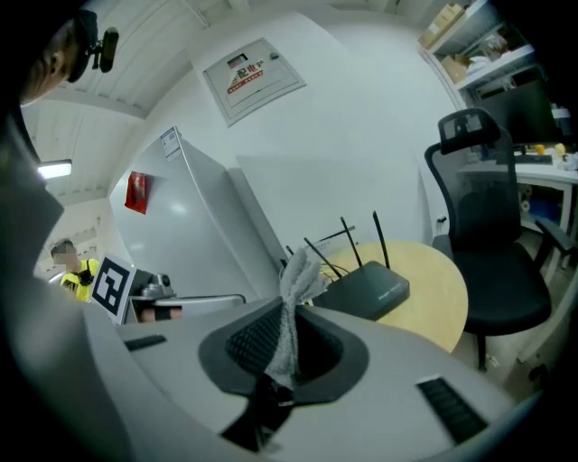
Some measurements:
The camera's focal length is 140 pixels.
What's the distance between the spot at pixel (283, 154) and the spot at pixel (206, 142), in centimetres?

Close to 72 cm.

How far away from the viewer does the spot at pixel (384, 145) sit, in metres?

It's 0.57 m away.

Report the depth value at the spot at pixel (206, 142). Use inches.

About 34 in.

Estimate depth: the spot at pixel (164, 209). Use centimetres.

I'd say 39 cm.

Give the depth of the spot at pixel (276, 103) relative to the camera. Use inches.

It's roughly 22 in from the lens.

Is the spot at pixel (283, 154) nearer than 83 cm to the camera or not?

yes

